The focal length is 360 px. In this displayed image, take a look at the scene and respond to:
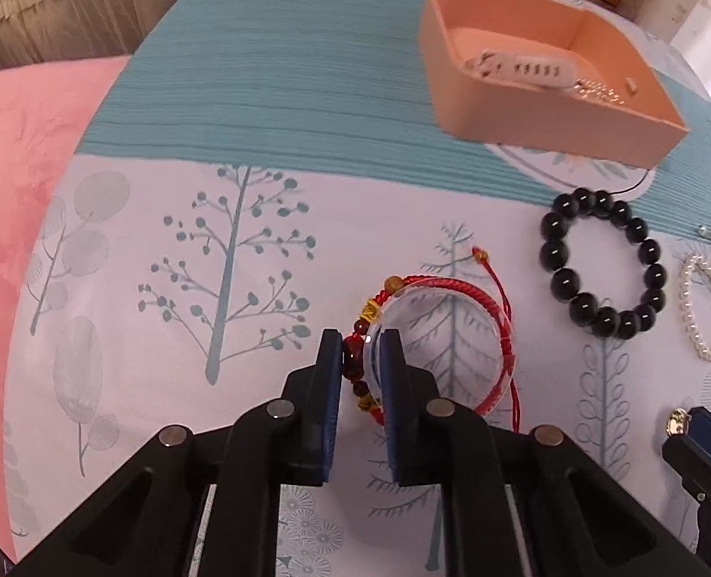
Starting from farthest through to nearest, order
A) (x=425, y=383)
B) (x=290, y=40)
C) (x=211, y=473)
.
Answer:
(x=290, y=40) > (x=425, y=383) > (x=211, y=473)

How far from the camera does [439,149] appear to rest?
17.6 centimetres

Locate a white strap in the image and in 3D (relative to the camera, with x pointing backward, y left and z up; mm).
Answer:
(522, 67), at (-132, -80, 103)

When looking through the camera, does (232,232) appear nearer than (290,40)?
Yes

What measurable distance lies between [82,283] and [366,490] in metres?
0.167

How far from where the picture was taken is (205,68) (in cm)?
19.0

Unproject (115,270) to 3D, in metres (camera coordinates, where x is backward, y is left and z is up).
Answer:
(-0.149, 0.119, 0.005)

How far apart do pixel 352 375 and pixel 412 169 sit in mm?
107

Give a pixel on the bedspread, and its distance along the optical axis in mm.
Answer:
(186, 342), 142 mm

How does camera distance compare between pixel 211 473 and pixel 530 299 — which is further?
pixel 530 299

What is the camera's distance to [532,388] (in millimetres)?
142

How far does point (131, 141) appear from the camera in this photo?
17.1cm

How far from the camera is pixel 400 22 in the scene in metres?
0.212

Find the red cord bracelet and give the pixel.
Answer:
(487, 304)

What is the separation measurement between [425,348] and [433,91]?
0.466 ft

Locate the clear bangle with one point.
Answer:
[444, 342]

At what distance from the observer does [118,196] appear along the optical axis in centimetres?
16.0

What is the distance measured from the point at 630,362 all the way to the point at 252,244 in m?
0.201

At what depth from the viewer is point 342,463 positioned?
13.1cm

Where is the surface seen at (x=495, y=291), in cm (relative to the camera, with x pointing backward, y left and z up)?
(-15.4, -6.4, -0.3)

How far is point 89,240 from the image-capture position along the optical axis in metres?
0.152
